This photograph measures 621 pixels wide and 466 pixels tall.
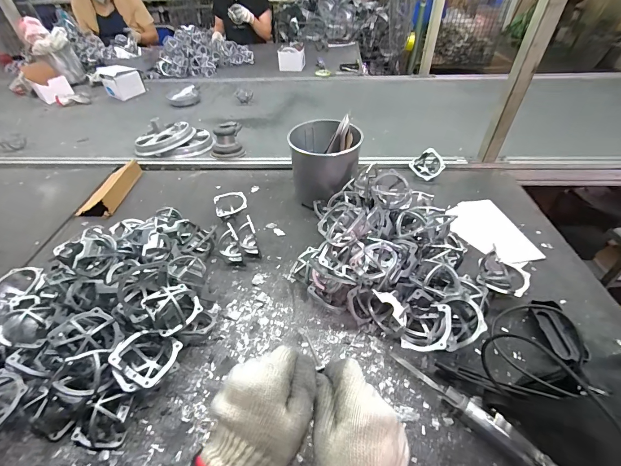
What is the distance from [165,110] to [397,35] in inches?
72.77

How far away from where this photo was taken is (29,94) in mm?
1480

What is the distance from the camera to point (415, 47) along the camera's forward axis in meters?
2.089

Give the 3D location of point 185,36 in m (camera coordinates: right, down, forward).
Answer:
(-0.728, -1.146, 1.759)

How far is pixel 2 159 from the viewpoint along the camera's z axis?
100.8cm

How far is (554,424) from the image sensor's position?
1.353 feet

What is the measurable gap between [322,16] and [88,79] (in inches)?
68.37

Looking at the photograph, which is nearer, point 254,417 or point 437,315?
point 254,417

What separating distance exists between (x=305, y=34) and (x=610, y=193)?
219.2 cm

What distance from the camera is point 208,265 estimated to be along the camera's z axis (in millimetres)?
675

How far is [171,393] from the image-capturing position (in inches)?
18.88

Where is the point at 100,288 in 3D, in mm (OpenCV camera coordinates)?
(-353, 93, 508)

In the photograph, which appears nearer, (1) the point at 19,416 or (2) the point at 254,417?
(2) the point at 254,417

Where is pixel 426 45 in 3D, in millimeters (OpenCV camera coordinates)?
(575, -928, 1496)

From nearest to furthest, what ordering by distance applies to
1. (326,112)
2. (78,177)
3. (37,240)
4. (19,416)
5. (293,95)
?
(19,416)
(37,240)
(78,177)
(326,112)
(293,95)

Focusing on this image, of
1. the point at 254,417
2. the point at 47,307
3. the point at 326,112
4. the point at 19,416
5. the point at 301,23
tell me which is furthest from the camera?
the point at 301,23

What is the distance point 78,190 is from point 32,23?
1.182 m

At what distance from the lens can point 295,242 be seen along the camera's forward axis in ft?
2.357

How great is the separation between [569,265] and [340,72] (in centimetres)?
138.9

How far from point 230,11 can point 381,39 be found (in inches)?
44.96

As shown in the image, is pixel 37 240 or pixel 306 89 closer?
pixel 37 240

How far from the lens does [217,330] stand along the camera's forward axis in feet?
1.828

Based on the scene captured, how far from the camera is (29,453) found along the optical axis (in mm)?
424
